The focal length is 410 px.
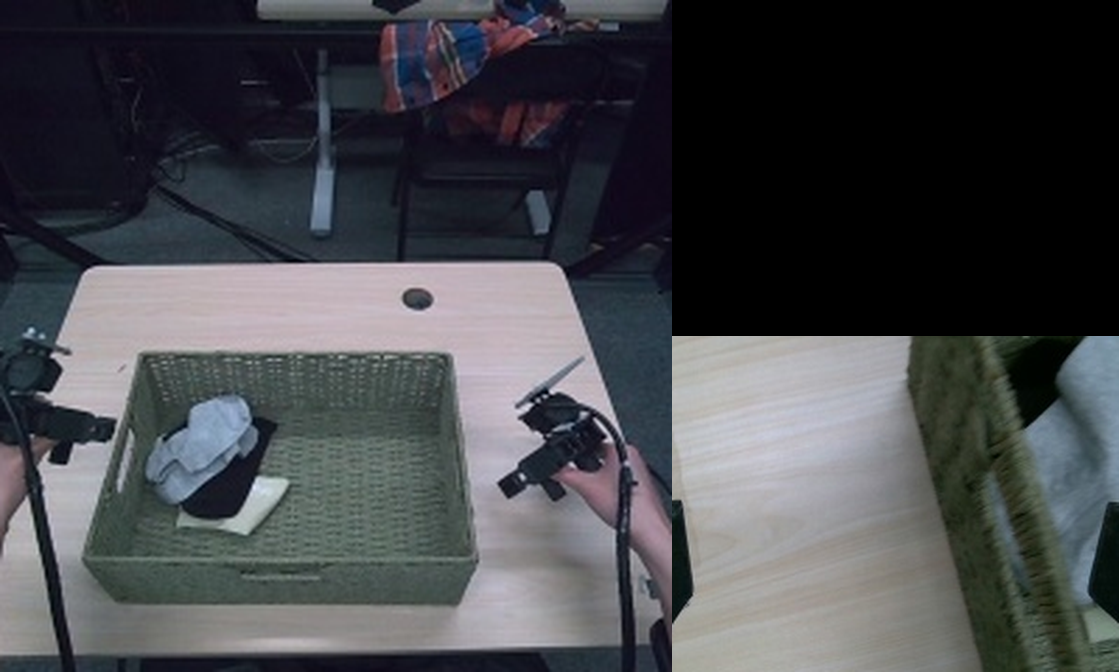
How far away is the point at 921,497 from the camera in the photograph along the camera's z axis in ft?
0.796

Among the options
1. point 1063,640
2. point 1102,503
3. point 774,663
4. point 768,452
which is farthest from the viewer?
point 768,452

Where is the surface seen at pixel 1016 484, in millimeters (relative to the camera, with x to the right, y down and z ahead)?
(36, -6, 128)

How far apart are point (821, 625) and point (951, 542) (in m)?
0.087

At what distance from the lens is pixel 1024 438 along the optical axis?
126 mm

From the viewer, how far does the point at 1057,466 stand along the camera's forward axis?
0.205 meters

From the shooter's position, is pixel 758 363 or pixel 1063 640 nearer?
pixel 1063 640

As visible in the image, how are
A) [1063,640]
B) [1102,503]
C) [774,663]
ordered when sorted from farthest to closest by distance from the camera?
[774,663]
[1102,503]
[1063,640]

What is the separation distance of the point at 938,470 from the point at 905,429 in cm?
4.2

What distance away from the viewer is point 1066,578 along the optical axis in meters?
0.118

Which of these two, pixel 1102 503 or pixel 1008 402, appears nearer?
pixel 1008 402

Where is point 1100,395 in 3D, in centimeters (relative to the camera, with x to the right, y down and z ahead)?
(9.5, -5.0, 20.0)

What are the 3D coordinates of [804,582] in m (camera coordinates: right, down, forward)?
(-0.052, 0.045, 0.231)

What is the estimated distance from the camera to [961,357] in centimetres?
14.8

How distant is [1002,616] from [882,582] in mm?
78

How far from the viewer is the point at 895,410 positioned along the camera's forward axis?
252 mm

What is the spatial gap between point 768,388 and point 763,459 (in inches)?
1.82

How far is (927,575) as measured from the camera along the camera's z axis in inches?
9.24

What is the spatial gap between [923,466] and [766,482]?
94 mm

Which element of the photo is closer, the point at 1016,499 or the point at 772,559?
the point at 1016,499

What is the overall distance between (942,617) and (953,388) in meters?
0.128

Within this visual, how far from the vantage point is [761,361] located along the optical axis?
0.835 feet

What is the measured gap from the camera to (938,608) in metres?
0.231
